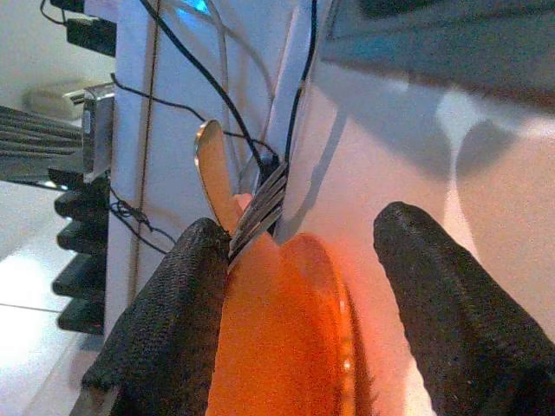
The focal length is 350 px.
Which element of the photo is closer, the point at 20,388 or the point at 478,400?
the point at 478,400

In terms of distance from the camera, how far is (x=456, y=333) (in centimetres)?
6.4

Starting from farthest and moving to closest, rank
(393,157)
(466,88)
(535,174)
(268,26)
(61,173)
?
1. (61,173)
2. (268,26)
3. (393,157)
4. (466,88)
5. (535,174)

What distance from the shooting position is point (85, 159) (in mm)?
435

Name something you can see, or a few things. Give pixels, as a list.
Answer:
- fork [260,208]

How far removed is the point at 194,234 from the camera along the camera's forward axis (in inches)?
3.48

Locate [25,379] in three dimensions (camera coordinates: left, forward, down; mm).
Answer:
(467, 640, 310)

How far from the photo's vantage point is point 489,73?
106 millimetres

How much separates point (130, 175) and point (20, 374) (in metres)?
0.48

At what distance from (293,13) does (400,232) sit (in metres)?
0.42

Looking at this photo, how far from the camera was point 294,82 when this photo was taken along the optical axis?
0.46m

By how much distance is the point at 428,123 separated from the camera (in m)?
0.14

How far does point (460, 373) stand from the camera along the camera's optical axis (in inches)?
2.43

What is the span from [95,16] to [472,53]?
0.50 meters

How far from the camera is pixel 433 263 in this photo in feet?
0.24

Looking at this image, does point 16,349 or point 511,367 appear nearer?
point 511,367

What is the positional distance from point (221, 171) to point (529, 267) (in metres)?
0.10

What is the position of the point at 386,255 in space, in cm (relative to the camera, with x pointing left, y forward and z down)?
(-3.0, 9.7, 1.2)
